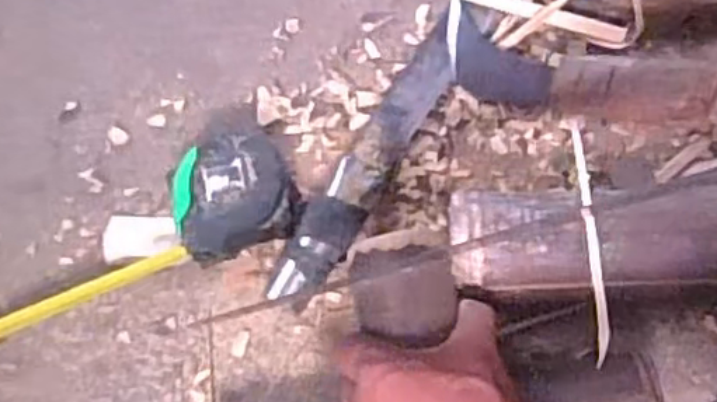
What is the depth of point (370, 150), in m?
0.594
